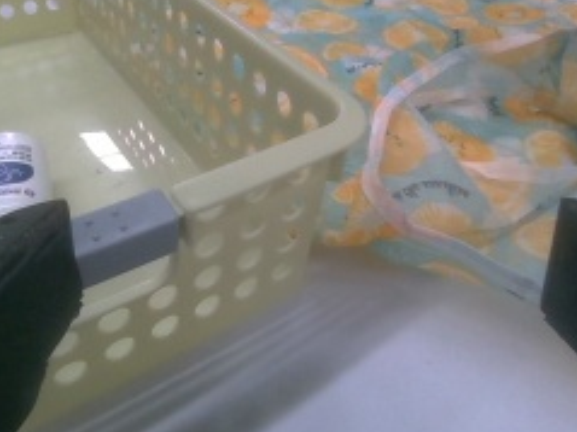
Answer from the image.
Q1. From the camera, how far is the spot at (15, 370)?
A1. Roughly 6.8cm

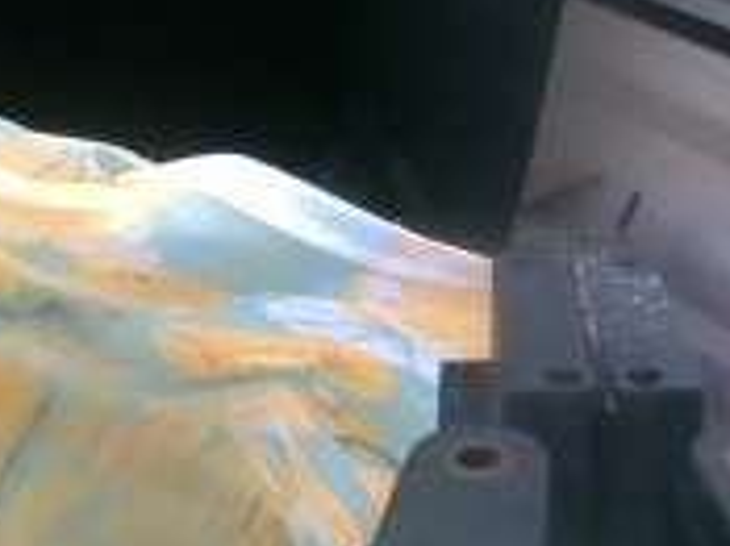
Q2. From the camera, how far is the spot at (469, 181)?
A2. Roughly 152.5cm

